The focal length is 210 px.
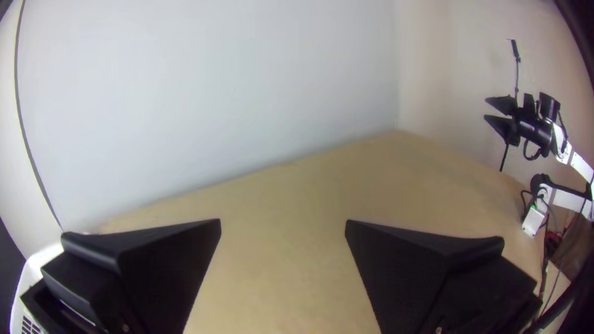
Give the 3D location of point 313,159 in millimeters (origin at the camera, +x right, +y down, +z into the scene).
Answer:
(99, -36, 672)

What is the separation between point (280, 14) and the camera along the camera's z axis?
2.065 ft

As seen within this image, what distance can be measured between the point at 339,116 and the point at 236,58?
1.716ft

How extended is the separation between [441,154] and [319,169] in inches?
19.11

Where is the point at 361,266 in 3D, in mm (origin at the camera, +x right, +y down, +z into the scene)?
(37, 44, 87)

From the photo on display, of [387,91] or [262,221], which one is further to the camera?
[387,91]

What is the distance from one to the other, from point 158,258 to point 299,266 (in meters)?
0.302

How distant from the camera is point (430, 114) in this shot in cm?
102.6

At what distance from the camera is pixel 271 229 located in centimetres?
40.7

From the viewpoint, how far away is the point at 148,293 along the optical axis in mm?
47

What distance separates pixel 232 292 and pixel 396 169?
1.768 feet

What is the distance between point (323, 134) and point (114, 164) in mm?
861

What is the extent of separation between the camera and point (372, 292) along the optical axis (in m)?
0.074

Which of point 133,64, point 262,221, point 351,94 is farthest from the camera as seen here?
point 351,94

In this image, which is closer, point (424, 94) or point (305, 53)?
point (305, 53)

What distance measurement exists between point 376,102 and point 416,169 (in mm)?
580

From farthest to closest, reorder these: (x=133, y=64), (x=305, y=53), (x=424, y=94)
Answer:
1. (x=424, y=94)
2. (x=305, y=53)
3. (x=133, y=64)

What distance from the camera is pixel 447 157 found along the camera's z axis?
603mm

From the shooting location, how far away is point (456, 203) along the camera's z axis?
0.388 metres

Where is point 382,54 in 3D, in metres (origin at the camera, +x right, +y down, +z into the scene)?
(0.518, -0.604, 0.899)

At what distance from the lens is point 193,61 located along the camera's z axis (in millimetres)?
584

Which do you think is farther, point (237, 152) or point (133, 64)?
point (237, 152)

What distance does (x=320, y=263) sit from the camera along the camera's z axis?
32.1cm
